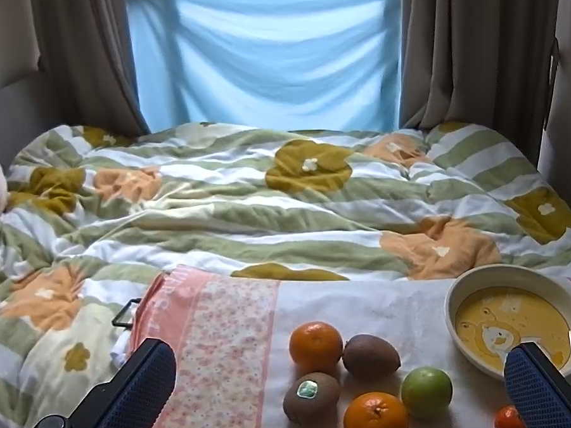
Distance between the bed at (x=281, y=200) and the sticker at (x=308, y=389) please
Use cm.
71.3

What's the camera depth reading for the bed in cm?
101.1

the kiwi, width
Use cm.
5.7

What's the distance to the green apple from the camera position in cm?
34.1

